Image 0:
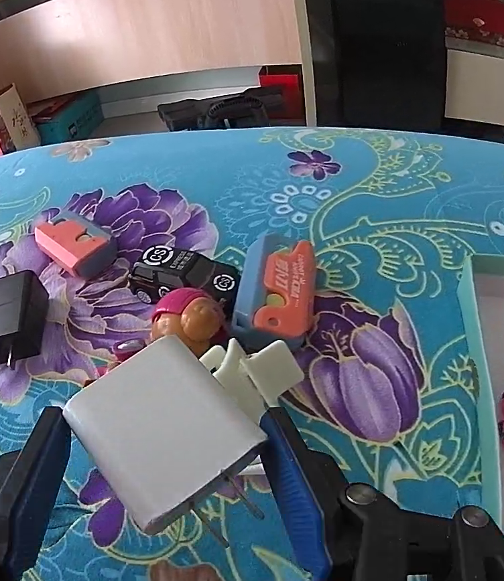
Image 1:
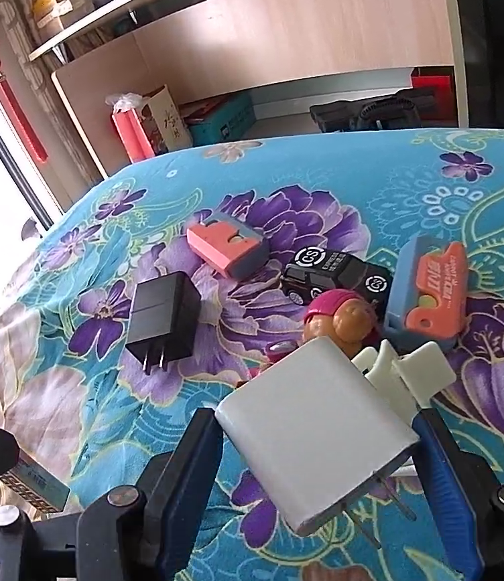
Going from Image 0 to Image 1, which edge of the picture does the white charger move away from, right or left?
left
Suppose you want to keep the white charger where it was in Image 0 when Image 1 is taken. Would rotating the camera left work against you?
yes
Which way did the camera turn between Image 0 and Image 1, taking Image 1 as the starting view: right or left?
right
